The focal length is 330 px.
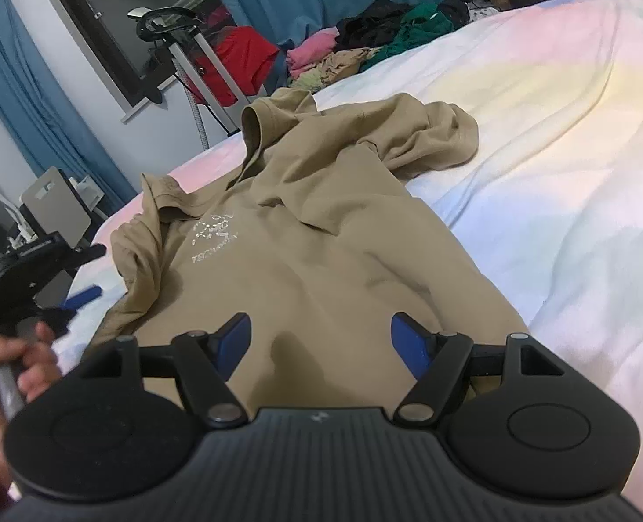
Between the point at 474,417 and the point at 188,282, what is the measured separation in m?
0.29

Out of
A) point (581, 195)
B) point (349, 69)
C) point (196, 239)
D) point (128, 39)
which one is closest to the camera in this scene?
point (581, 195)

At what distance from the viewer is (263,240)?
279mm

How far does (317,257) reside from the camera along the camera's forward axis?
0.23 meters

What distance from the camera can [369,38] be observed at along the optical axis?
981mm

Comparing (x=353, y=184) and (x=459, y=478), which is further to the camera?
(x=353, y=184)

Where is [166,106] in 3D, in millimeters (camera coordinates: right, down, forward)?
(-813, -799, 1431)

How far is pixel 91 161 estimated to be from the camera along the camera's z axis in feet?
4.85

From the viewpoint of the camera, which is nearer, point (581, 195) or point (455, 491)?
point (455, 491)

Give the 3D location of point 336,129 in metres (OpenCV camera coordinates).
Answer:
(0.014, -0.122, 0.286)

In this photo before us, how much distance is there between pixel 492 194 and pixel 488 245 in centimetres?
4.8

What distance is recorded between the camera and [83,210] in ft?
4.10

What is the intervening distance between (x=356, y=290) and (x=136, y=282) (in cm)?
17.7

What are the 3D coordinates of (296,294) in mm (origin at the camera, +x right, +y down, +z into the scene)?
(-17, 23, 220)

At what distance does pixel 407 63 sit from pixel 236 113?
0.92m

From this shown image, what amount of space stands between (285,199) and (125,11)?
185.2 cm

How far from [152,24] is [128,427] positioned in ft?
3.66

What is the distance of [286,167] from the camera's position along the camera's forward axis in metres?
0.30

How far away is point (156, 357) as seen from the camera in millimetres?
80

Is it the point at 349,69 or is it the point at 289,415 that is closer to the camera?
the point at 289,415

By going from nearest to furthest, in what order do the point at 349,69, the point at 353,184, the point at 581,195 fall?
the point at 581,195
the point at 353,184
the point at 349,69

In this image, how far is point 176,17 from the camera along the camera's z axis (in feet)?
2.73

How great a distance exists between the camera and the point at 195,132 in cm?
153.6
